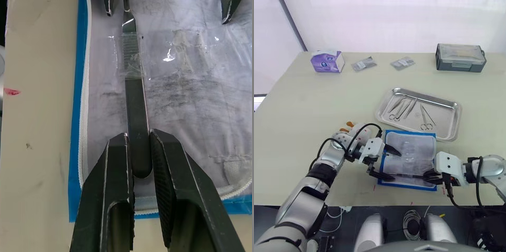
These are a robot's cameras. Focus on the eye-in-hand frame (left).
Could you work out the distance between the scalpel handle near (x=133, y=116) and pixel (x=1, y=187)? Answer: Around 8.2 cm
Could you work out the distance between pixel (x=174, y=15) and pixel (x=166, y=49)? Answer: Around 2.7 cm
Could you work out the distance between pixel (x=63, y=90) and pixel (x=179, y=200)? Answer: Around 9.5 cm
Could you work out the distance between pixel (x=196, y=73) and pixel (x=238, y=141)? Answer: Around 4.4 cm
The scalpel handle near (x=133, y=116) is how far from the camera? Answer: Around 10.8 cm
